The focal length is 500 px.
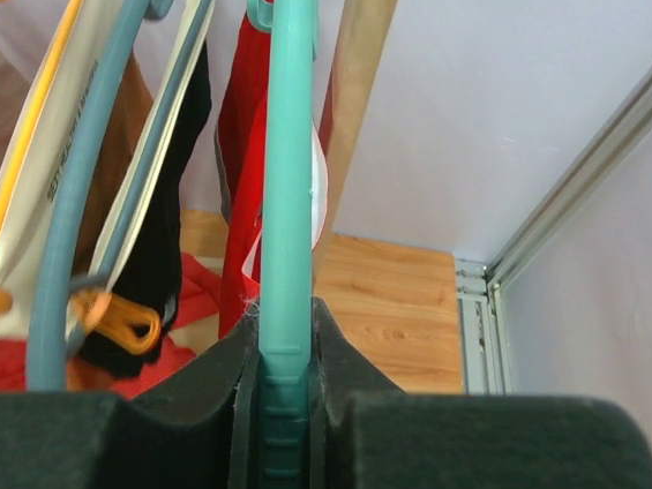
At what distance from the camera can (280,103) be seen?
0.120 metres

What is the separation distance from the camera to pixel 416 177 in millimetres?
661

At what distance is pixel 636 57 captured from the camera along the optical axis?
19.64 inches

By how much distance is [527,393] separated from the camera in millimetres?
671

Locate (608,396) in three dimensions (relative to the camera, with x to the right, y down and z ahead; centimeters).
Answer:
(29.4, 15.8, 52.2)

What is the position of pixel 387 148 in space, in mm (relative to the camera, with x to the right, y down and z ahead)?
(76, -120, 624)

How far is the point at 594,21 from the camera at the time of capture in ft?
1.556

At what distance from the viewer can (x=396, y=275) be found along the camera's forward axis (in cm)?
74.7

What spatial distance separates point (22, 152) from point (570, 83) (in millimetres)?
521

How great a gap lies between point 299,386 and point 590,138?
59.8 cm

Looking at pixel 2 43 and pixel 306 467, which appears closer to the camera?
pixel 306 467

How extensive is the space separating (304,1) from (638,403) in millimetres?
512

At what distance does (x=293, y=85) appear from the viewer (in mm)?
121

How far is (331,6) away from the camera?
0.477 m

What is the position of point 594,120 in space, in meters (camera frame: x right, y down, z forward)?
(0.303, -0.140, 0.565)

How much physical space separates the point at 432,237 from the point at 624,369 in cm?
32.4

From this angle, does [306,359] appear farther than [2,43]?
No

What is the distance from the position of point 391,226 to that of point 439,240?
8.0cm

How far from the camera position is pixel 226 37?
1.655 ft

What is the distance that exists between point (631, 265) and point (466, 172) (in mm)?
218

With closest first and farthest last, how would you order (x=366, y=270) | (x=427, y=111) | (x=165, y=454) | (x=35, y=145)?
1. (x=165, y=454)
2. (x=35, y=145)
3. (x=427, y=111)
4. (x=366, y=270)

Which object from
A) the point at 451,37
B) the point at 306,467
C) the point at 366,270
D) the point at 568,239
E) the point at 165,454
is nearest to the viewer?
the point at 165,454

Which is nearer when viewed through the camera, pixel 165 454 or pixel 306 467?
pixel 165 454
